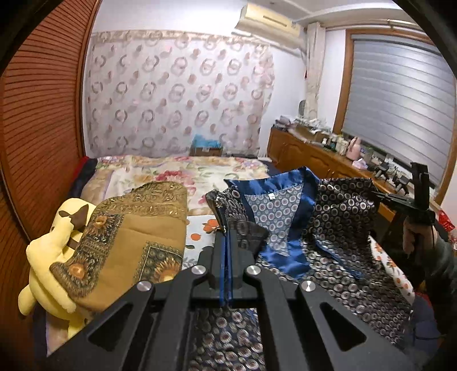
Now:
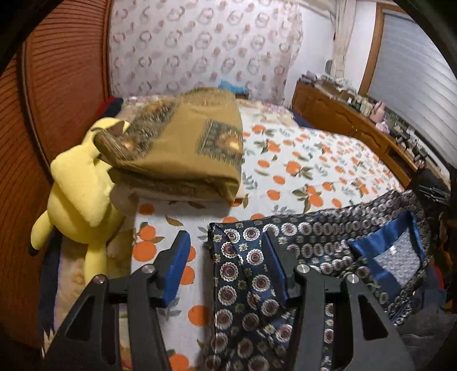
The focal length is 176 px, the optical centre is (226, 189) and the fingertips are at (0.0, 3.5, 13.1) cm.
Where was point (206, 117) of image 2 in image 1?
[146, 238]
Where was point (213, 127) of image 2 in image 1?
[150, 256]
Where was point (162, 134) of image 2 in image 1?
[106, 261]
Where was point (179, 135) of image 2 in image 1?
[119, 265]
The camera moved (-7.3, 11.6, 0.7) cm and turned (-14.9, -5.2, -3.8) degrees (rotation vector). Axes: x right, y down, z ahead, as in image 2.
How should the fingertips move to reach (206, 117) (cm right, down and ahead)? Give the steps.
In image 1: (146, 238)
Lens distortion: too large to triangulate
Estimated depth ≈ 26.0 cm
Right of the camera ≈ -3.1 cm
Down from the camera ≈ -11.4 cm
Offset = (right, down, depth) - fingertips = (-3.1, -11.4, 26.0) - (0.0, 3.5, 13.1) = (-3.1, -14.9, 12.9) cm
Would closing now pinch that exact spot? no
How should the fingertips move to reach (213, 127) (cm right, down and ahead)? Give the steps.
In image 1: (150, 256)
Lens distortion: too large to triangulate
Estimated depth ≈ 24.2 cm
Right of the camera ≈ -1.9 cm
Down from the camera ≈ -9.0 cm
Offset = (right, down, depth) - fingertips = (-1.9, -9.0, 24.2) - (0.0, 3.5, 13.1) = (-1.9, -12.5, 11.1) cm
Would closing now pinch that exact spot? no
